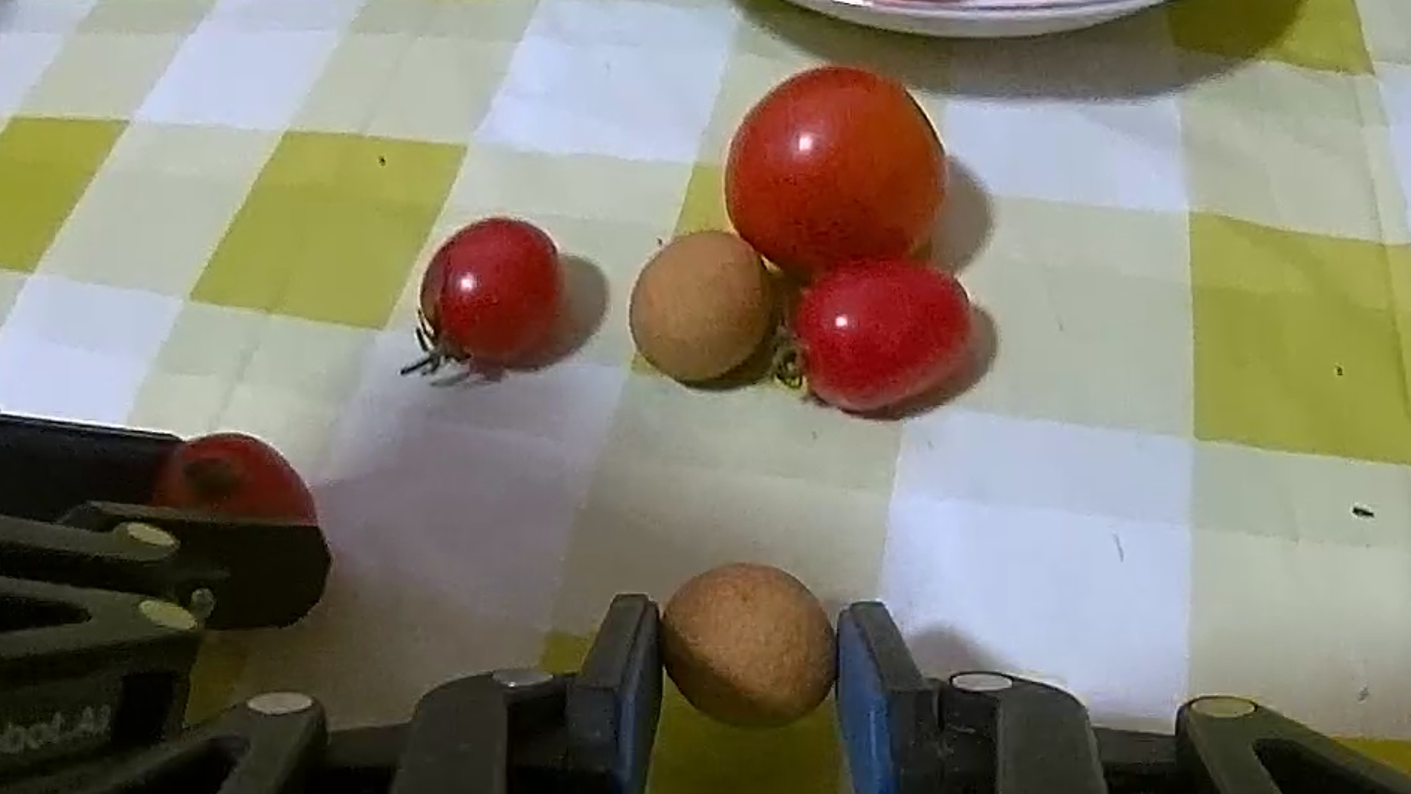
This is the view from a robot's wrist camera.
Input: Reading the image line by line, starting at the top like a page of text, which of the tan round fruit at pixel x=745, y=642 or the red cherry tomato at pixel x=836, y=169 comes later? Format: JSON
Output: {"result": "the tan round fruit"}
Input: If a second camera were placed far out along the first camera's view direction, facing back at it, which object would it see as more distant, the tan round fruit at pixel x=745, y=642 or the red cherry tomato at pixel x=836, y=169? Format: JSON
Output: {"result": "the tan round fruit"}
